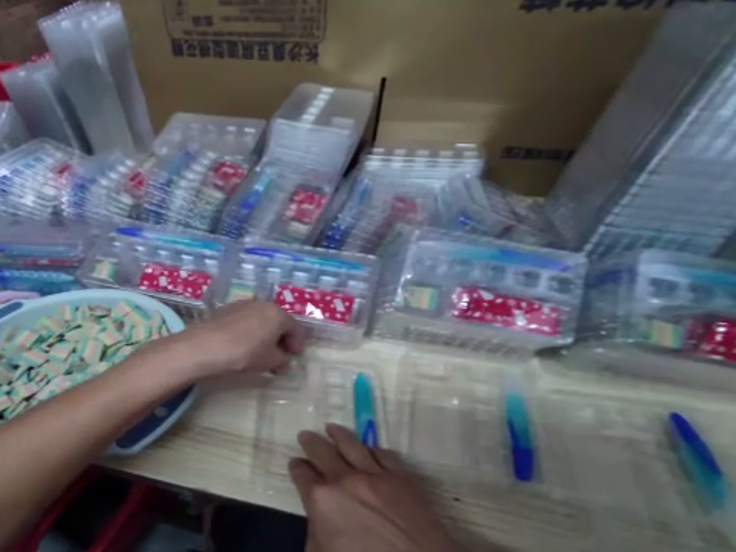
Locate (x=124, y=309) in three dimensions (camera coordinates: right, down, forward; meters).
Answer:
(-0.240, 0.045, 0.443)

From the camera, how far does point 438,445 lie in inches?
17.40

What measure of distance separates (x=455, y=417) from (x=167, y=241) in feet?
1.19

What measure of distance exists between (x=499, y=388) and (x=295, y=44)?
59.6 centimetres

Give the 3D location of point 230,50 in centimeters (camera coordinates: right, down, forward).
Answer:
(-19.0, -42.5, 66.2)

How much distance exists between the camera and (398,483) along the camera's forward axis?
1.086ft

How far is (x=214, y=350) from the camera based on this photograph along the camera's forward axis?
1.005 ft

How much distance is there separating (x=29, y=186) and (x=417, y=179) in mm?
516

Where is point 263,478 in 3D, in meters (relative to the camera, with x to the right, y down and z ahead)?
(-0.083, 0.215, 0.385)

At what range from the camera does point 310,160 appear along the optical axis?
2.004 ft

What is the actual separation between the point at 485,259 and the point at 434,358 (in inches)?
5.41

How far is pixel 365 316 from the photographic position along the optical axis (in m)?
0.48

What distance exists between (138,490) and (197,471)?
518mm

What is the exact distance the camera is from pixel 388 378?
498 mm

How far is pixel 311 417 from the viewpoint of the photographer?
441 millimetres

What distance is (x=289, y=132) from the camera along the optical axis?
1.937 ft

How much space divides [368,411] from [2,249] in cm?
46.6

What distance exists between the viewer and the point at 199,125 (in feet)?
2.21
